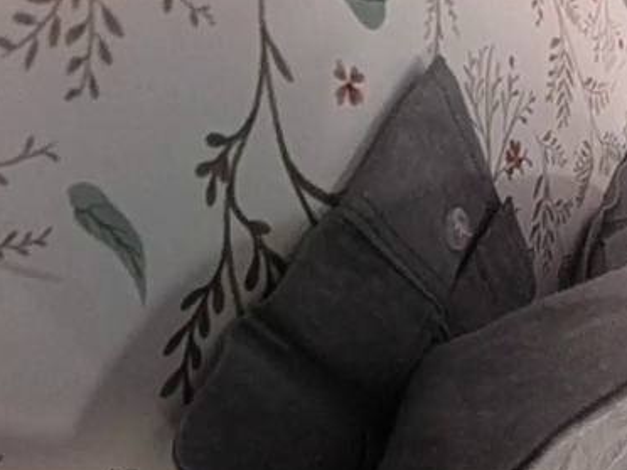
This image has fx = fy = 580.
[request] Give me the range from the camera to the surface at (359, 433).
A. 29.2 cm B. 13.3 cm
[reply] B. 13.3 cm
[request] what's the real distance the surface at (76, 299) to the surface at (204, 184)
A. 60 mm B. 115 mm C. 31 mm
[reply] C. 31 mm
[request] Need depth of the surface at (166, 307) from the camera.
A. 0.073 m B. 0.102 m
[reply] B. 0.102 m
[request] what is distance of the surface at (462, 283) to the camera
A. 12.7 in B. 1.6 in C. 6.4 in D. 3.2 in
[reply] C. 6.4 in
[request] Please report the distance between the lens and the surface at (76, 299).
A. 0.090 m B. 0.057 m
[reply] A. 0.090 m
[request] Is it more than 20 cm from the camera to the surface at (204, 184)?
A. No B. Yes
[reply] A. No
